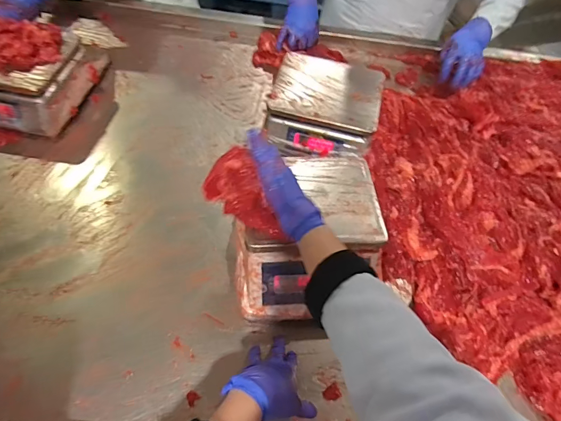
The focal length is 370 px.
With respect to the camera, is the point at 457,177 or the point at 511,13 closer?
the point at 457,177

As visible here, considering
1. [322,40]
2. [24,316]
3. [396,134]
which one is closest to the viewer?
[24,316]

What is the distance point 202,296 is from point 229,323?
0.220 feet

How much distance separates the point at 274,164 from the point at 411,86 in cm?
65.7

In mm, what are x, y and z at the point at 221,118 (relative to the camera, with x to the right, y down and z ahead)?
(-133, -211, 866)

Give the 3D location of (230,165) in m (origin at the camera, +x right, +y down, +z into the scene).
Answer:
(-0.069, -0.062, 0.526)

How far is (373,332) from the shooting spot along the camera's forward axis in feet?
1.086

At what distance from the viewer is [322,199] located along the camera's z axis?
58.2 cm

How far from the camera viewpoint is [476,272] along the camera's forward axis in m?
0.640

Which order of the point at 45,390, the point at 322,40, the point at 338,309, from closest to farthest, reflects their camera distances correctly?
the point at 338,309 → the point at 45,390 → the point at 322,40

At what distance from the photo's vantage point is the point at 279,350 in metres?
0.565

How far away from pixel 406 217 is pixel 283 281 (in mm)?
263

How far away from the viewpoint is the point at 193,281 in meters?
0.645

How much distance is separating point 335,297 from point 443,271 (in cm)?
36.1

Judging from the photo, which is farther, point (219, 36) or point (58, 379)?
point (219, 36)

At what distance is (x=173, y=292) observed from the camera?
636mm

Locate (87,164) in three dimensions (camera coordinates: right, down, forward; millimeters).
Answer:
(-392, -92, 780)

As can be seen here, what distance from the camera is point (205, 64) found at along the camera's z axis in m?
0.961

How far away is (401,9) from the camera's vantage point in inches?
36.20

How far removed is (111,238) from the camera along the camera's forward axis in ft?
2.272

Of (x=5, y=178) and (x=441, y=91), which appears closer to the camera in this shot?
(x=5, y=178)

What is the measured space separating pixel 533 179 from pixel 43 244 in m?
0.929

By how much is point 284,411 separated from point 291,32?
83.4 centimetres
